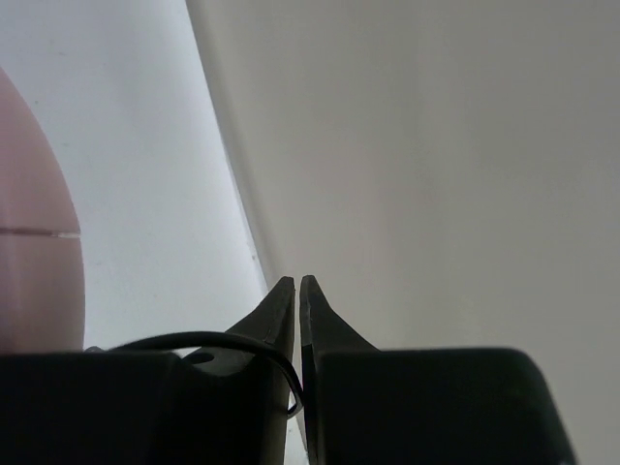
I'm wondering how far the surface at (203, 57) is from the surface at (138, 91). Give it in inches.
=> Roughly 4.5 in in a straight line.
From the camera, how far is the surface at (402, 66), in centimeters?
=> Approximately 37.4 cm.
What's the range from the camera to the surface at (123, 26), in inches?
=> About 17.1 in.
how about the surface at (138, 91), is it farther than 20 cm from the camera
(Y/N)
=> Y.
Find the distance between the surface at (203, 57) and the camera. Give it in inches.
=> 20.3 in, roughly.
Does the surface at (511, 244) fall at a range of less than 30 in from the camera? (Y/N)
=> Y.
